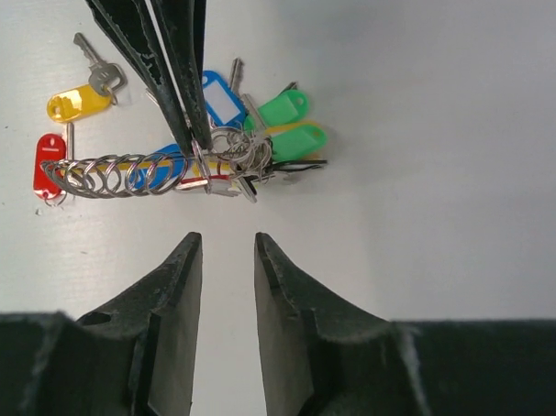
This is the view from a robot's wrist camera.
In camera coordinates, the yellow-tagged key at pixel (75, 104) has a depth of 29cm.
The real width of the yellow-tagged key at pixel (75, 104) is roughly 2cm.
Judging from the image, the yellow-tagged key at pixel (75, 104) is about 4cm long.
